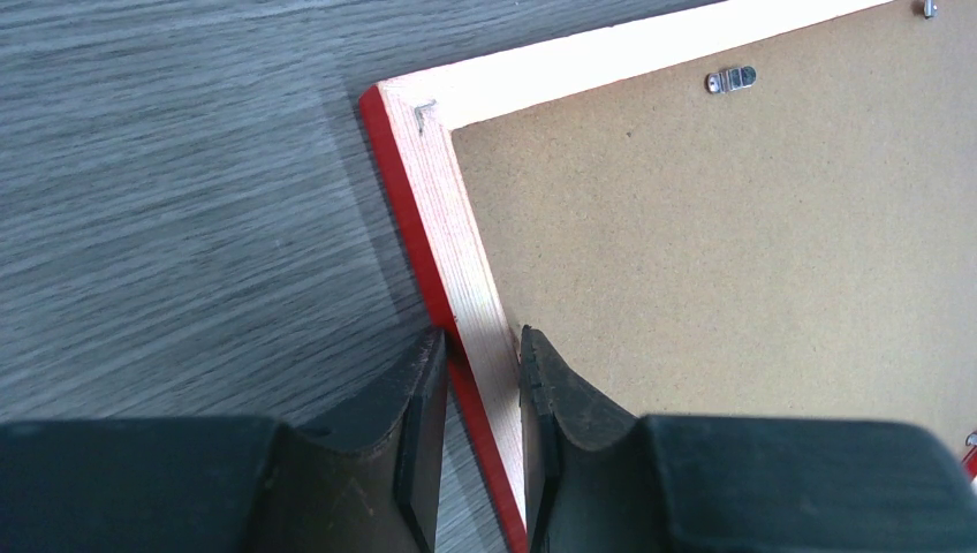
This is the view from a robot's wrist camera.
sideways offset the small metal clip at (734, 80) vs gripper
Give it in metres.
That's 0.095m to the right.

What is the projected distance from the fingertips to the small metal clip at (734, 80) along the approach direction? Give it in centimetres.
Looks like 9.5cm.

